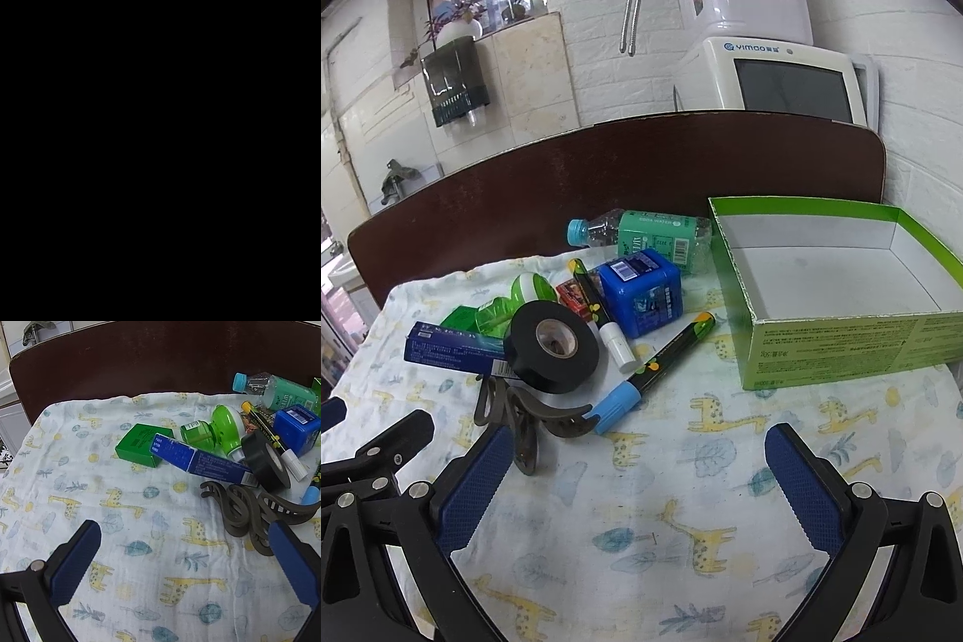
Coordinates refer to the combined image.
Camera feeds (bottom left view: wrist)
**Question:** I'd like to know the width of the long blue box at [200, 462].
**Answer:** ~1.8 cm

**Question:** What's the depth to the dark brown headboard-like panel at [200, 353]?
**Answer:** ~28.3 cm

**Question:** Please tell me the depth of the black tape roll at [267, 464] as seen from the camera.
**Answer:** ~17.4 cm

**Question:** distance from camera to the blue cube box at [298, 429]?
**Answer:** ~22.0 cm

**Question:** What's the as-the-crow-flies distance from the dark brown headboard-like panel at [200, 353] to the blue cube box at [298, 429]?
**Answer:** ~18.4 cm

